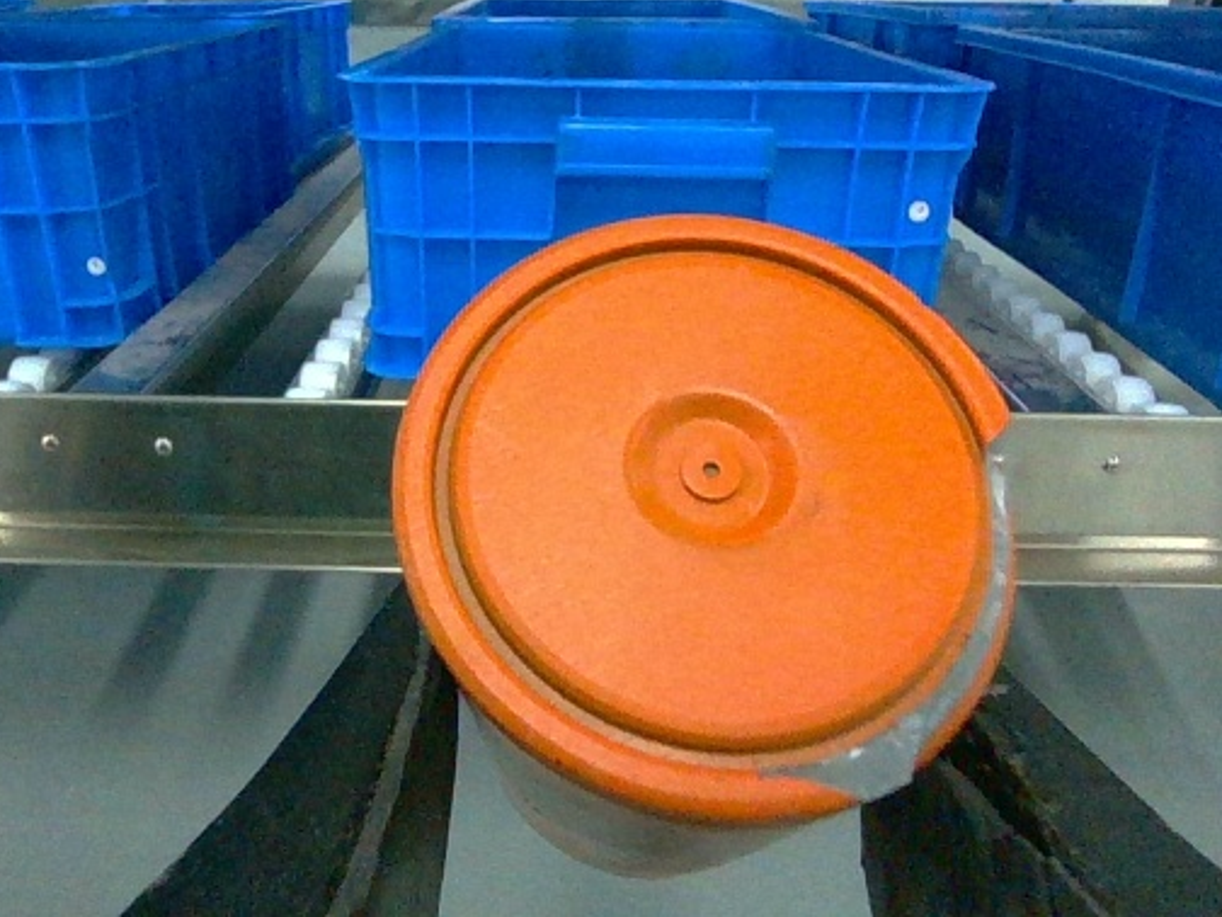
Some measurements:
### Measure the width of the orange cap at (x=697, y=542) from the image.
A) 1.6in
B) 0.4in
C) 0.8in
A

### Range to the crate at (x=522, y=134)?
A) 10.1in
B) 34.2in
C) 5.5in
D) 18.6in
D

